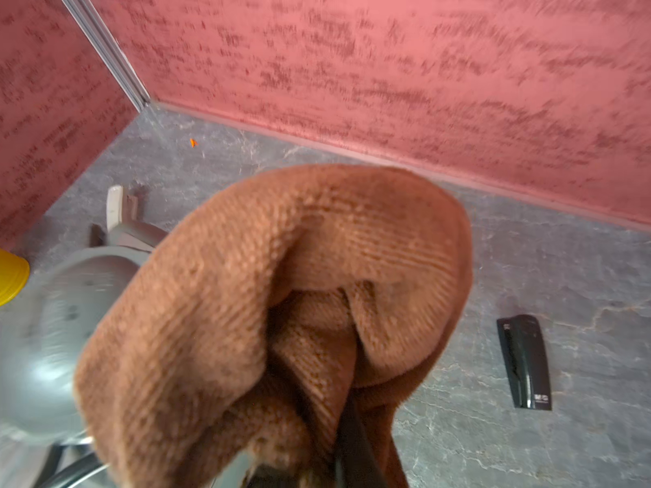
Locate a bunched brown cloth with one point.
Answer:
[284, 296]

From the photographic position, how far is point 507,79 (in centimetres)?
38.1

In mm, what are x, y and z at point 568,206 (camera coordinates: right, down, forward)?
(411, -60, 489)

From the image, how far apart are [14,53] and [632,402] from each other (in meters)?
1.088

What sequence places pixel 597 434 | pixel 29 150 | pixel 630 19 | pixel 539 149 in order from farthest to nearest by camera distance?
pixel 29 150, pixel 539 149, pixel 597 434, pixel 630 19

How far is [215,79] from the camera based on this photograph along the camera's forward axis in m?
0.570

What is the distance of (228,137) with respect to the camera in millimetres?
606

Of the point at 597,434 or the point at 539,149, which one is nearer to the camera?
the point at 597,434

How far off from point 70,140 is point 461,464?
3.011 feet

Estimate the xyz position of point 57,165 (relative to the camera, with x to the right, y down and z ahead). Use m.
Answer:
(-0.609, -0.166, 0.580)

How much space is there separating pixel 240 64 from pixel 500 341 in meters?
0.618

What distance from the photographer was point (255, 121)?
61.8cm

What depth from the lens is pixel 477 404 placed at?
14.43 inches

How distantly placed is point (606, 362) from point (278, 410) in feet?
1.663

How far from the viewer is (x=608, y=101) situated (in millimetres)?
365

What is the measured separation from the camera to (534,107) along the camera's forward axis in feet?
1.307

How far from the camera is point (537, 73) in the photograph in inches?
14.37

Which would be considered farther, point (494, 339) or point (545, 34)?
point (494, 339)
